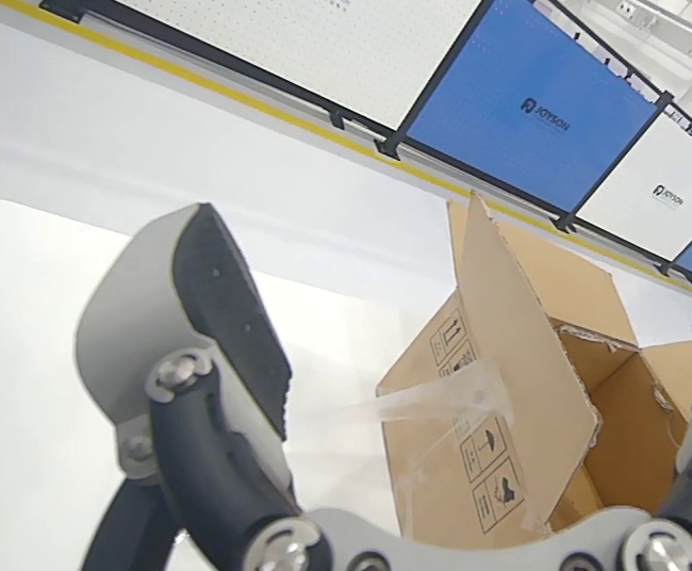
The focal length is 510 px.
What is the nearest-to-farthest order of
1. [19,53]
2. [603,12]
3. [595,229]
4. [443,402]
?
1. [443,402]
2. [19,53]
3. [595,229]
4. [603,12]

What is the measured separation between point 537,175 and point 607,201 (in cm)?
67.4

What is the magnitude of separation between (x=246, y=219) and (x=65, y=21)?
112.0cm

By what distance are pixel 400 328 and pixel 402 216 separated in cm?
170.3

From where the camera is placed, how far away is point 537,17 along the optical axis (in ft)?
7.57

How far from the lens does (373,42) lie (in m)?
2.32

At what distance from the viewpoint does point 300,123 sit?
2.48 m

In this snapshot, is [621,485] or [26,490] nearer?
[26,490]

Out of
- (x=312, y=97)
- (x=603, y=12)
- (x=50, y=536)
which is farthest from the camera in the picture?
(x=603, y=12)

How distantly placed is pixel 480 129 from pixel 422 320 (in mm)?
2326

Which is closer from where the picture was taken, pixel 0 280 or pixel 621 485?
pixel 0 280

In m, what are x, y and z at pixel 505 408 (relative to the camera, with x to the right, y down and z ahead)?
(0.116, 0.092, 0.371)

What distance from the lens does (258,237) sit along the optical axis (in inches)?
67.96

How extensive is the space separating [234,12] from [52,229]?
1.98 meters

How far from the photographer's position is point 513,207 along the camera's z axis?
319.6cm

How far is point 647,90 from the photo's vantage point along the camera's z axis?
2672mm

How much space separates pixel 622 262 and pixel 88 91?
3460 mm

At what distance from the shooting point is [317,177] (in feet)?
7.18

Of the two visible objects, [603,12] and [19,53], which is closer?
[19,53]

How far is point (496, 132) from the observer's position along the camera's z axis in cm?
277.1

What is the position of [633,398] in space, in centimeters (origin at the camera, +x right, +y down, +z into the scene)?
(37.1, 15.5, 61.9)

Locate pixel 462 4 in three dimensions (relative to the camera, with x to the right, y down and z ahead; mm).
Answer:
(526, -1337, 2234)

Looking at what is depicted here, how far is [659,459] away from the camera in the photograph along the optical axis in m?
0.58
